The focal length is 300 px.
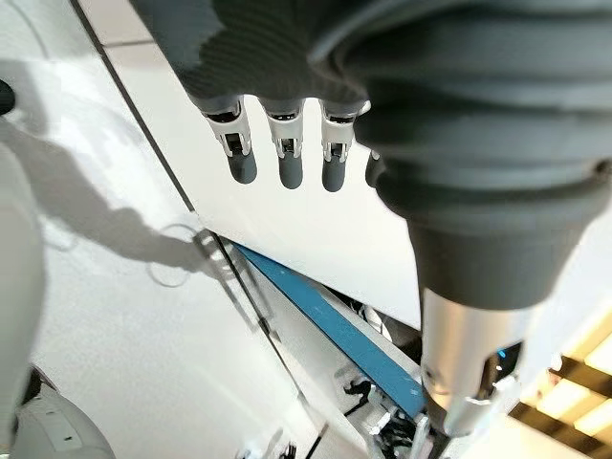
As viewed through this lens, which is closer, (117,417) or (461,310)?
(461,310)

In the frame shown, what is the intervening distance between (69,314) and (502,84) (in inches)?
35.04

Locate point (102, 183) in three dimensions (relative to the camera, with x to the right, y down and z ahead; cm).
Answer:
(-47.9, -14.5, 68.6)

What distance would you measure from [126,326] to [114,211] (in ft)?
0.98

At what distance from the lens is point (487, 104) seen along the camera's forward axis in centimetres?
4.6

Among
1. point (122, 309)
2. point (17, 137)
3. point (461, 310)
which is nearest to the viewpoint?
point (461, 310)

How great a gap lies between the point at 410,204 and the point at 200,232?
89.1 cm

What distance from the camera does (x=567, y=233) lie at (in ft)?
0.18

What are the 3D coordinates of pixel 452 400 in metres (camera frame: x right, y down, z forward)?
(0.043, 0.047, 0.092)

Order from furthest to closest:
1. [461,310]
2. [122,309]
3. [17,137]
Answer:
[122,309]
[17,137]
[461,310]

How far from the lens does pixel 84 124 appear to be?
25.30 inches

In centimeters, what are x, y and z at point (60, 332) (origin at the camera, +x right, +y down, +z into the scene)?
(-57.5, 19.6, 68.4)

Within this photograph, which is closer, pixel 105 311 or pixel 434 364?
pixel 434 364

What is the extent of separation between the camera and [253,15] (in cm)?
6.3

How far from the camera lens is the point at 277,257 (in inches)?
22.94

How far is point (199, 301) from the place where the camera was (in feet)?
3.01

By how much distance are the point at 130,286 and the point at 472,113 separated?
2.905ft

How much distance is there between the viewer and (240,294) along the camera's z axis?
39.97 inches

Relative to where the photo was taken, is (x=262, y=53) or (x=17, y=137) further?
(x=17, y=137)

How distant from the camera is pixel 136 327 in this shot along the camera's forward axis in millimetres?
801

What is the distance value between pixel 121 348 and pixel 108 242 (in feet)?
0.93

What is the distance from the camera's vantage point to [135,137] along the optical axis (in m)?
0.72

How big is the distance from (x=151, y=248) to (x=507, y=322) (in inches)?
33.85
